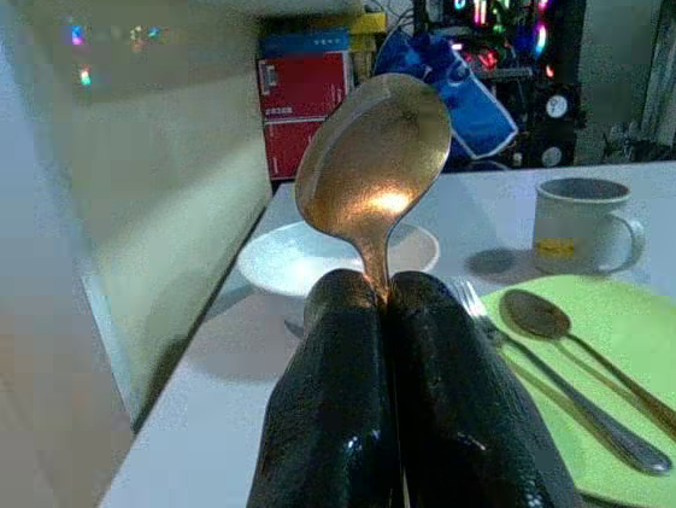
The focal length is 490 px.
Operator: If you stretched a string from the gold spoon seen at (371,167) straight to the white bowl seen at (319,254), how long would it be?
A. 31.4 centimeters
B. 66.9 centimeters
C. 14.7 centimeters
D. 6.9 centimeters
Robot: A
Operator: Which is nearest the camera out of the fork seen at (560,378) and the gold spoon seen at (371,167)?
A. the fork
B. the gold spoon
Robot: B
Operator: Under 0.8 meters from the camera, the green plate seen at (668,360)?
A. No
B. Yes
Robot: B
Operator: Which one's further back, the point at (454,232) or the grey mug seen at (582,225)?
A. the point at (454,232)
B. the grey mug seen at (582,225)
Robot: A
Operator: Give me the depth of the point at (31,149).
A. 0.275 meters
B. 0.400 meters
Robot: A
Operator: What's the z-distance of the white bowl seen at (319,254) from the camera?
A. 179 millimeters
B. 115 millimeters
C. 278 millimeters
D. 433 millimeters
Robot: D
